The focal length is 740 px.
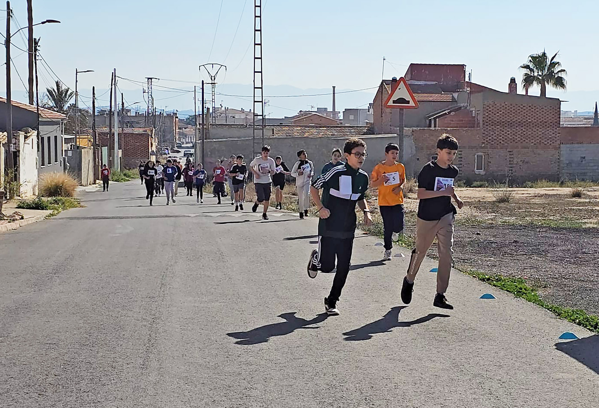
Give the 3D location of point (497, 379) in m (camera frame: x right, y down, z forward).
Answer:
(1.44, 1.28, 5.37)

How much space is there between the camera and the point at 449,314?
750cm

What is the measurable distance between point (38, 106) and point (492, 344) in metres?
37.6

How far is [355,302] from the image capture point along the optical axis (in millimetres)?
8070

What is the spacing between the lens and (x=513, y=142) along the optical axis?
162 feet

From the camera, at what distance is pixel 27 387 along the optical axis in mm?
5184

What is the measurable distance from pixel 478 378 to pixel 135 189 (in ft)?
136

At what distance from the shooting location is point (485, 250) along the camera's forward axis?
489 inches

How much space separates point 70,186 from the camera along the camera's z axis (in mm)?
33844

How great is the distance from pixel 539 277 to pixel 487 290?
1.26 metres

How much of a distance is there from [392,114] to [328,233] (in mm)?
54088

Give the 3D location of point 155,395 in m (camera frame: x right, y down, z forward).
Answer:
(-0.98, 1.30, 4.99)

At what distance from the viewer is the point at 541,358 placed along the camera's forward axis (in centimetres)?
592

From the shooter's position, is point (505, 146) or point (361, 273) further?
point (505, 146)

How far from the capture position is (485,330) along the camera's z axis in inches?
268

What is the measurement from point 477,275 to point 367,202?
1712 centimetres

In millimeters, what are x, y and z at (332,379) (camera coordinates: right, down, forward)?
(242, 1273, 5352)

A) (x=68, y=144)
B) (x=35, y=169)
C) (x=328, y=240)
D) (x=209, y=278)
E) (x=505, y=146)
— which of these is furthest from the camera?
(x=68, y=144)

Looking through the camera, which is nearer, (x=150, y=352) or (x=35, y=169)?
(x=150, y=352)

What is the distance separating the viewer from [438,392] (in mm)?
5078

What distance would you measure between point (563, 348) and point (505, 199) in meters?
23.0

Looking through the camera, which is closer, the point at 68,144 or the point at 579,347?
the point at 579,347

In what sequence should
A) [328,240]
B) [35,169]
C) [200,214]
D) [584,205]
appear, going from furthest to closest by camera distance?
[35,169], [584,205], [200,214], [328,240]
